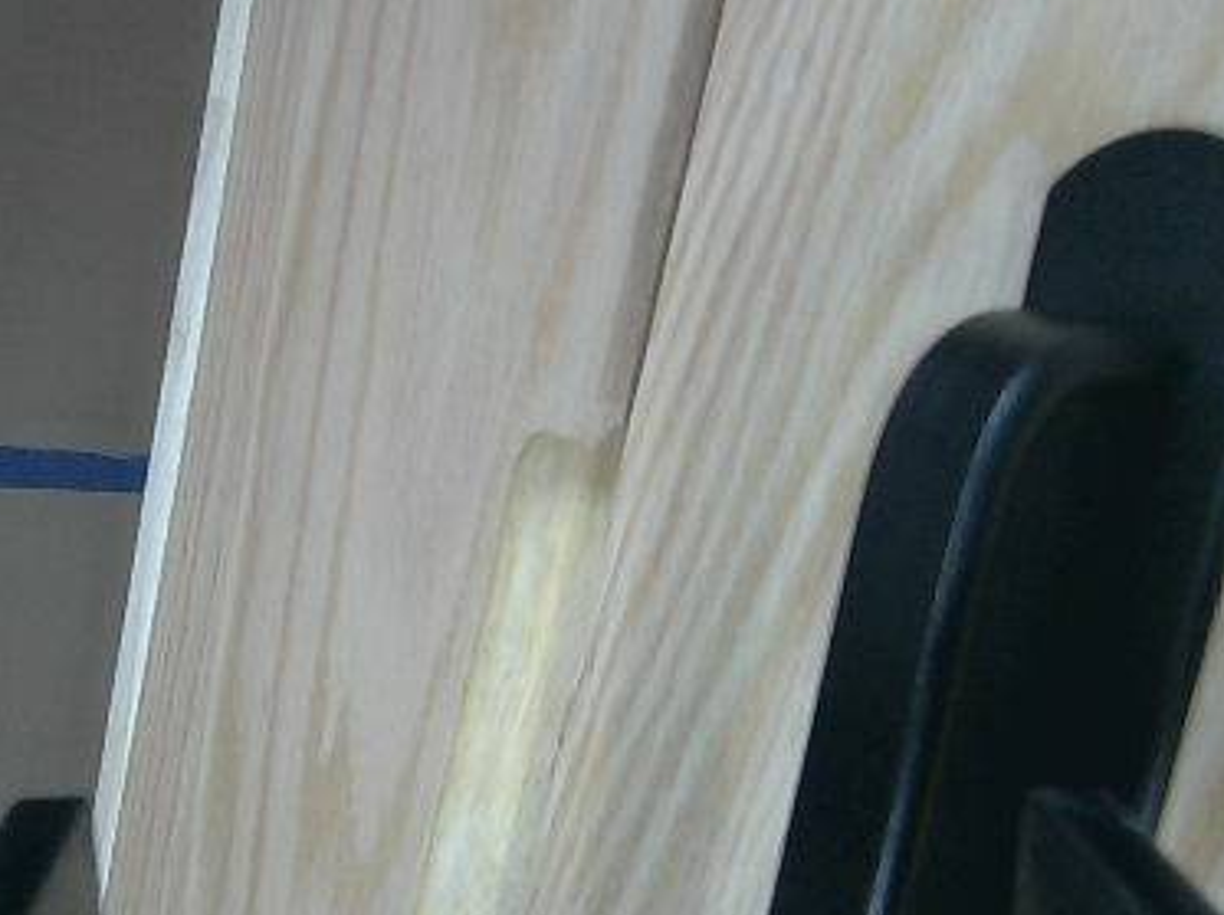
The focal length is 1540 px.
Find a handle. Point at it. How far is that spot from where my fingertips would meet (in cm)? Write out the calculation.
Where the fingertips would meet: at (554, 836), depth: about 15.9 cm
Handle: at (1068, 444), depth: about 14.9 cm
Ahead = object depth - fingertip depth = 14.9 - 15.9 = -1.0 cm
Right of the fingertips: about 4.9 cm
Down from the fingertips: about -4.1 cm
Straight-line distance = sqrt(ahead^2 + right^2 + down^2) = sqrt((-1.0)^2 + 4.9^2 + (-4.1)^2) = 6.5 cm
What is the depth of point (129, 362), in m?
0.363
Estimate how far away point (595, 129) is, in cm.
23.9
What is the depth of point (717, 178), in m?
0.217
